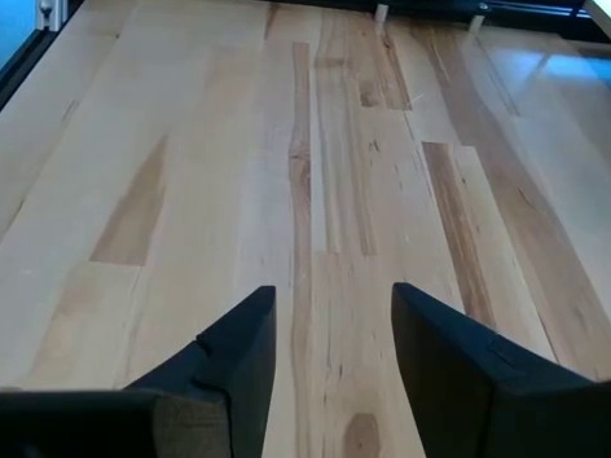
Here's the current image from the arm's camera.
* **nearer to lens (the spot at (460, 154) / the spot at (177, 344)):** the spot at (177, 344)
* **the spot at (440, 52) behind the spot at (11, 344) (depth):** 23 centimetres
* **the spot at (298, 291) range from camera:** 23 centimetres
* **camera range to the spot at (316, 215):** 27 centimetres
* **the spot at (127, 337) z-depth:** 21 centimetres
